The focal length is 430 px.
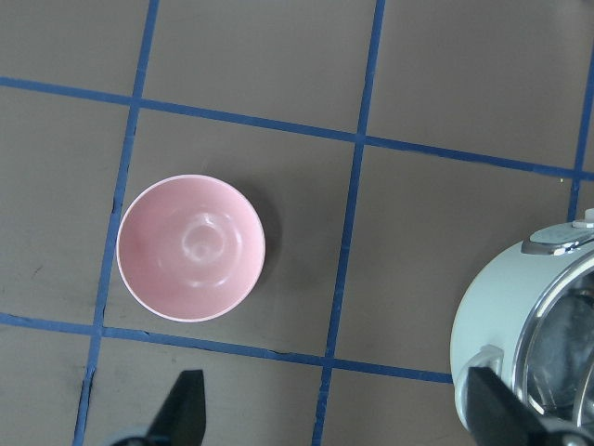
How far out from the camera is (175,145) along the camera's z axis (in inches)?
17.76

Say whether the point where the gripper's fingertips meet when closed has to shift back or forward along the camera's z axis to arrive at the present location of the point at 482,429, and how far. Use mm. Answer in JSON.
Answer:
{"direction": "back", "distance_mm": 27}

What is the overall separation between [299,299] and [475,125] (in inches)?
10.53

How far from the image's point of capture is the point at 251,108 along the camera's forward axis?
0.46m

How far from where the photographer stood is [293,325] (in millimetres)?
449

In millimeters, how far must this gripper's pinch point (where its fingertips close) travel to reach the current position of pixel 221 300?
267

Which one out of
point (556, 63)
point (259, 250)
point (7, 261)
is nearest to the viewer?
point (259, 250)

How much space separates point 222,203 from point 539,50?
0.39 m

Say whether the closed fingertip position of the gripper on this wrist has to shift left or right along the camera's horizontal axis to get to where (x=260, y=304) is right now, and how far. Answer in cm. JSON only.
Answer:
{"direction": "left", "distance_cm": 5.4}

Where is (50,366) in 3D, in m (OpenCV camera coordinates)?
(-0.255, 0.147, 0.436)

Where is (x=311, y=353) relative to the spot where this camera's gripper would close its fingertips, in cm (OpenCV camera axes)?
(-0.1, 7.9, 28.8)

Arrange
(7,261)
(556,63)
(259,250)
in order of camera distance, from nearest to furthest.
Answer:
1. (259,250)
2. (7,261)
3. (556,63)

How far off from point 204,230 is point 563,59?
436 millimetres

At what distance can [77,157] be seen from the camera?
17.56 inches

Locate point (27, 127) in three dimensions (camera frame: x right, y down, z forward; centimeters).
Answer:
(-28.4, -9.8, 44.5)

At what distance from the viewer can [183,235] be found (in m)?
0.44

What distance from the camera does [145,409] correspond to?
1.439ft

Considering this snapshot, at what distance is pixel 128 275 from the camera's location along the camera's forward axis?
0.40 metres

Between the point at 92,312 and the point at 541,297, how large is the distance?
41.6 centimetres

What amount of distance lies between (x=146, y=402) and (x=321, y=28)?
0.43 metres

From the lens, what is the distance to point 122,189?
44.7 centimetres

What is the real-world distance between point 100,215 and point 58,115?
4.46 inches

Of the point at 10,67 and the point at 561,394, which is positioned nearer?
the point at 561,394

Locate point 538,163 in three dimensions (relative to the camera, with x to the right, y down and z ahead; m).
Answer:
(0.259, -0.064, 0.468)

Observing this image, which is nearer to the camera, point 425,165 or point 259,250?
point 259,250

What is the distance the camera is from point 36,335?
0.44 m

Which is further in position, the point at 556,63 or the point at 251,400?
the point at 556,63
